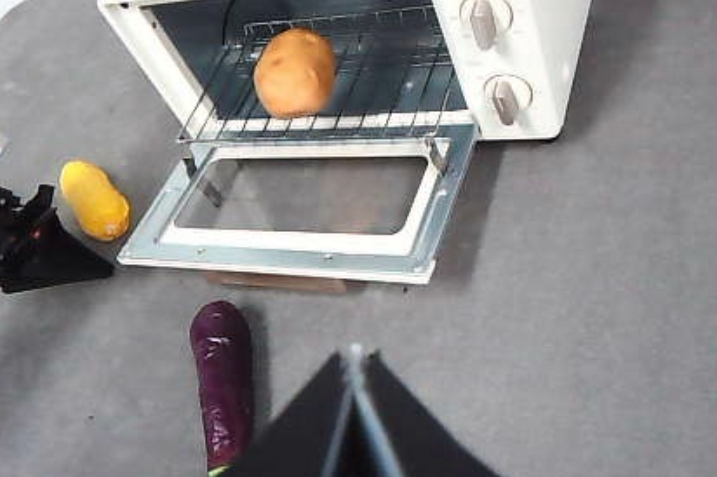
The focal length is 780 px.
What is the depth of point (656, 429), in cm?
48.4
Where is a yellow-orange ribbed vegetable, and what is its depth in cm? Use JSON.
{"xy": [98, 197], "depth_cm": 76.0}
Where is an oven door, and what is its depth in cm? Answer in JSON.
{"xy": [310, 211], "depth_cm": 70.6}
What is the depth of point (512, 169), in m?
0.656
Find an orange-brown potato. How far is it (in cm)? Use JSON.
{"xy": [296, 70], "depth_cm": 63.4}
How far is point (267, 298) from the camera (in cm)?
66.1
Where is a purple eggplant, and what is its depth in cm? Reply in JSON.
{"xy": [221, 361], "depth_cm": 58.7}
